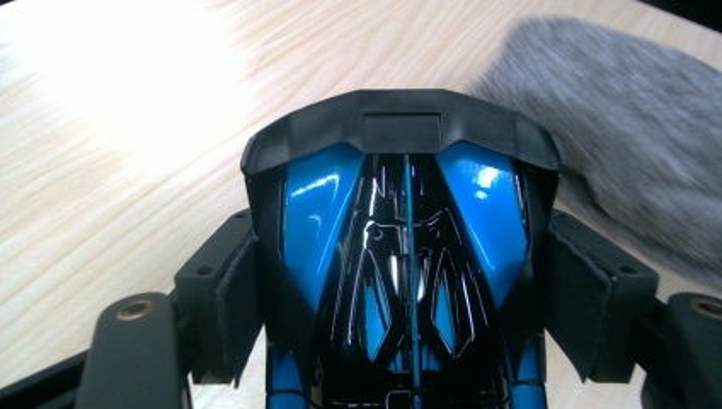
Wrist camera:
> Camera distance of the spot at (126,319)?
Its depth is about 6.1 centimeters.
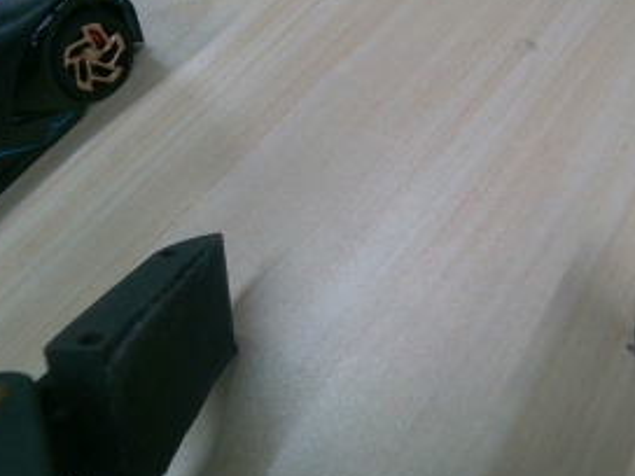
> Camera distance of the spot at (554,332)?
Its depth is about 9.8 centimeters.
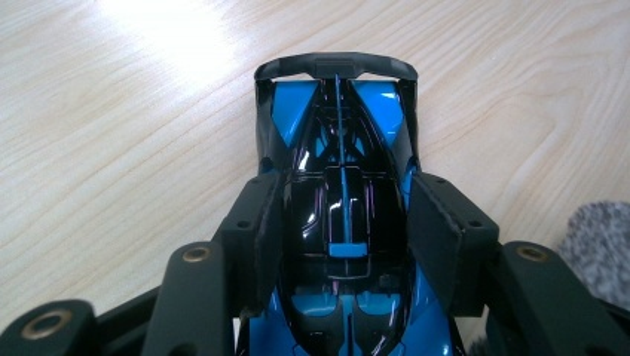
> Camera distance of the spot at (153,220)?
Its depth is about 13.8 centimeters.
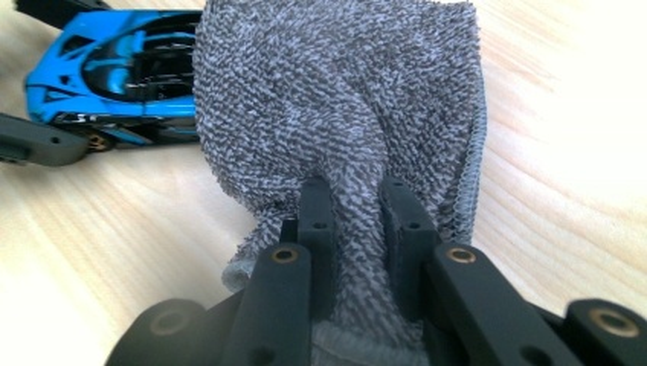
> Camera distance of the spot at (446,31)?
Its depth is about 13.5 centimeters.
